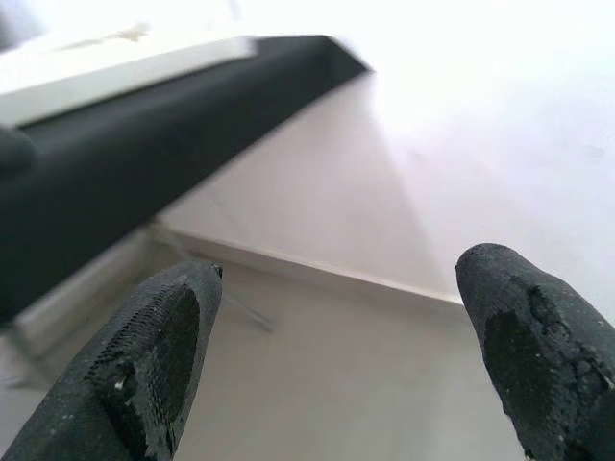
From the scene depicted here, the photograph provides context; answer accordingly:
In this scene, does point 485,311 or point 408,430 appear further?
point 408,430

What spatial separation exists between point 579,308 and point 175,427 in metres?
0.075

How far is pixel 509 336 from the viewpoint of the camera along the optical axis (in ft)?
0.247

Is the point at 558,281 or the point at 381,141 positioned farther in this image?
the point at 381,141

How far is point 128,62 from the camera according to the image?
1.666ft

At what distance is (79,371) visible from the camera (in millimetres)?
61

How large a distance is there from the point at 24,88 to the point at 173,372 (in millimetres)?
475

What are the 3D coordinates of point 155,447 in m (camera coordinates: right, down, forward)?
(-0.025, 0.037, 0.066)

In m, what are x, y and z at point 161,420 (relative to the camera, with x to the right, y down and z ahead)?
(-0.025, 0.034, 0.068)

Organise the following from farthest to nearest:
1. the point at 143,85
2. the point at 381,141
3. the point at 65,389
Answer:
the point at 381,141
the point at 143,85
the point at 65,389

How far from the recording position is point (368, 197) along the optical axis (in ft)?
2.877

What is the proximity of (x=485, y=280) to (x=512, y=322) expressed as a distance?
13 mm

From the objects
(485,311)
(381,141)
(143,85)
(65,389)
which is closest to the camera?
(65,389)

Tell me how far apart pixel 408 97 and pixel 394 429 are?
0.663m

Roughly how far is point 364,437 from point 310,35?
80.0 centimetres

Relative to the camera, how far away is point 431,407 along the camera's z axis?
82.6 cm

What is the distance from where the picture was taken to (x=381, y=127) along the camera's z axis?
0.776m

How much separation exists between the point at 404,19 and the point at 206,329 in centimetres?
70.1

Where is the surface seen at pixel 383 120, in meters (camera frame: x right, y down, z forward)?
(0.154, -0.207, 0.767)

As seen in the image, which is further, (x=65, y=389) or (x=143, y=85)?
(x=143, y=85)

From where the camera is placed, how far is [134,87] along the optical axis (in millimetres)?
524

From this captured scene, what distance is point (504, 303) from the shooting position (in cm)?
7.7

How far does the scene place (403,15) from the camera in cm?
65.2
